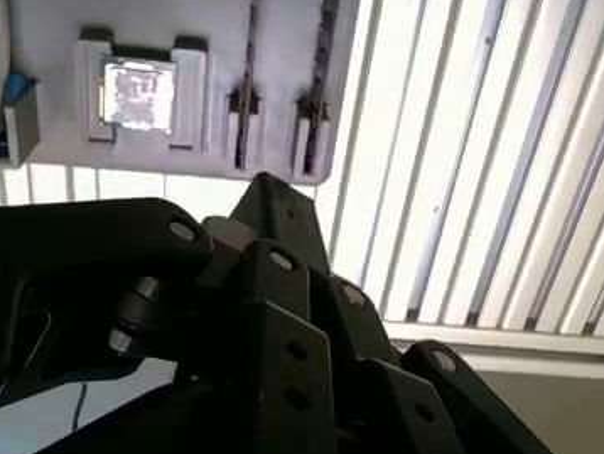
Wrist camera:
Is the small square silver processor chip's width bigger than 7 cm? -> nope
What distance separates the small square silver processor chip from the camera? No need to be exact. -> 33 cm
